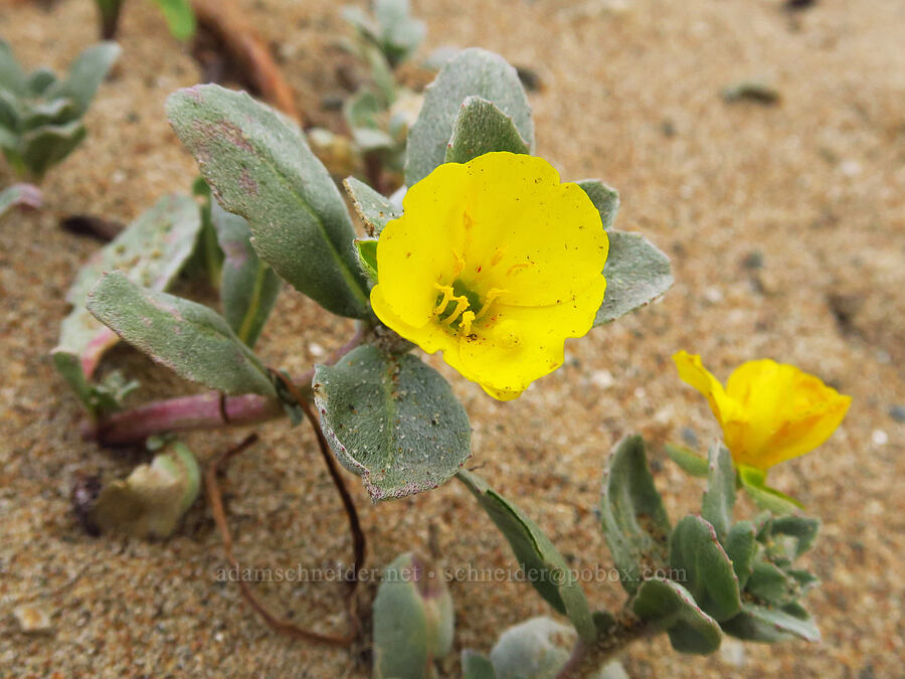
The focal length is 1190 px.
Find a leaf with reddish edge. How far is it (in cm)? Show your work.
Position in the image: (141, 266)
Endpoints: (60, 372), (185, 197)
Span in the image = sqrt((185 - 60)**2 + (372 - 197)**2) = 215 px
Physical span ~ 3.0 cm
Distance = focal length * physical span / span in the image = 1190 * 3.0 / 215 = 16.6 cm
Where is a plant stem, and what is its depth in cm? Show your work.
Position in the image: (201, 409)
Endpoints: (86, 438), (360, 343)
Span in the image = sqrt((360 - 86)**2 + (438 - 343)**2) = 290 px
Physical span ~ 3.7 cm
Distance = focal length * physical span / span in the image = 1190 * 3.7 / 290 = 15.2 cm
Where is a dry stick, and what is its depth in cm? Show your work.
Position in the image: (234, 562)
Endpoints: (208, 466), (313, 641)
Span in the image = sqrt((313 - 208)**2 + (641 - 466)**2) = 204 px
Physical span ~ 2.6 cm
Distance = focal length * physical span / span in the image = 1190 * 2.6 / 204 = 15.2 cm
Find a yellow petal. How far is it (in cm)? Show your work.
Position in the image: (421, 245)
Endpoints: (385, 322), (449, 163)
Span in the image = sqrt((449 - 385)**2 + (322 - 163)**2) = 171 px
Physical span ~ 1.8 cm
Distance = focal length * physical span / span in the image = 1190 * 1.8 / 171 = 12.5 cm
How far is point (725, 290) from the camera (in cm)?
21.5
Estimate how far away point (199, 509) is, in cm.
15.7
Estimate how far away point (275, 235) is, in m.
0.130
